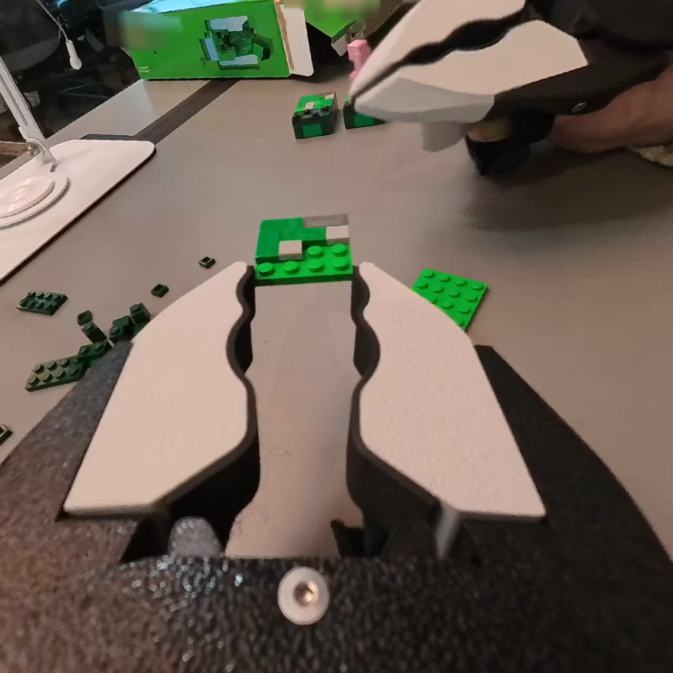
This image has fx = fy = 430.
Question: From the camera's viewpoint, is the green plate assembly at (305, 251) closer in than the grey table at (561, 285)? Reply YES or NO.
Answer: YES

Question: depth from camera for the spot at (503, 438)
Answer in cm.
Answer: 7.8 cm

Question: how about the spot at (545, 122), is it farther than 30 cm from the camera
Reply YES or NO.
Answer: NO

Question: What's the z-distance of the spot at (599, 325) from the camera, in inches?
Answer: 7.6 in

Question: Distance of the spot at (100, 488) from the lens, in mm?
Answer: 64 mm

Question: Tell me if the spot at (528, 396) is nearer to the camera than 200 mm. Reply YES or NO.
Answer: YES

